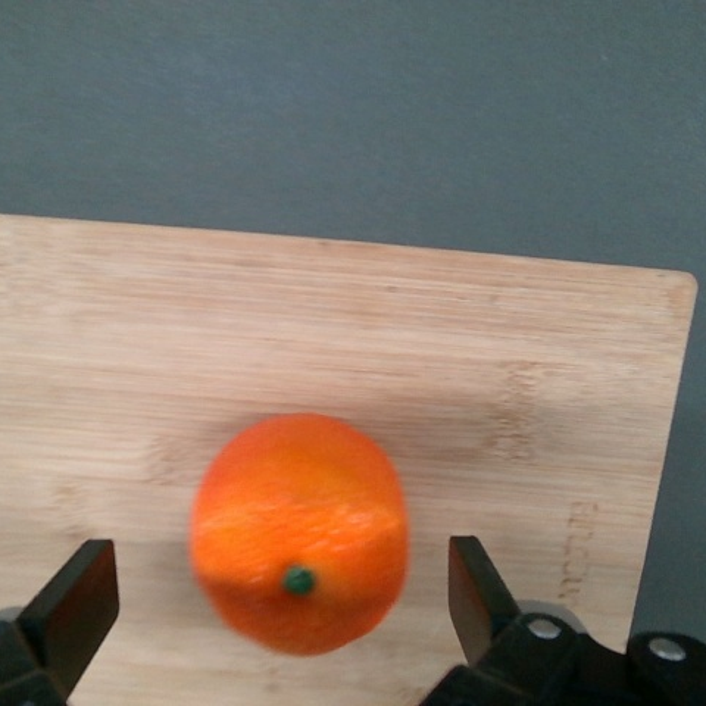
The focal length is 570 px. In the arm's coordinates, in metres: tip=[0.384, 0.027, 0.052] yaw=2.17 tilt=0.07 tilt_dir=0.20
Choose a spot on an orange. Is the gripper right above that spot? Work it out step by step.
Orange: pixel (297, 533)
Where the gripper would land: (284, 574)
Error right in the image ≈ 0.004 m
Error up in the image ≈ 0.019 m
Image right, in the arm's axes = (cos(yaw), sin(yaw)) = (cos(2.17), sin(2.17)) = (-0.564, 0.826)
Image up, in the arm's axes = (-sin(yaw), cos(yaw)) = (-0.826, -0.564)
Move = error right × image right + error up × image up = 0.004 × (-0.564, 0.826) + 0.019 × (-0.826, -0.564) = (-0.018, -0.007) m
Goal = tip + move = (0.384, 0.027) + (-0.018, -0.007) = (0.366, 0.020) m
Distance to move = √((-0.018)² + (-0.007)²) = 0.019 m
Lined up (within 0.02 m)? 0.019 < 0.02, so yes
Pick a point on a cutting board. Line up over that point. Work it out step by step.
Cutting board: pixel (53, 374)
Where the gripper would land: (284, 574)
Error right in the image ≈ -0.085 m
Error up in the image ≈ 0.053 m
Image right, in the arm's axes = (cos(yaw), sin(yaw)) = (cos(2.17), sin(2.17)) = (-0.564, 0.826)
Image up, in the arm's axes = (-sin(yaw), cos(yaw)) = (-0.826, -0.564)
Move = error right × image right + error up × image up = -0.085 × (-0.564, 0.826) + 0.053 × (-0.826, -0.564) = (0.004, -0.100) m
Goal = tip + move = (0.384, 0.027) + (0.004, -0.100) = (0.388, -0.073) m
Distance to move = √(0.004² + (-0.100)²) = 0.100 m
Already lined up (within 0.02 m)? 0.100 ≥ 0.02, so no
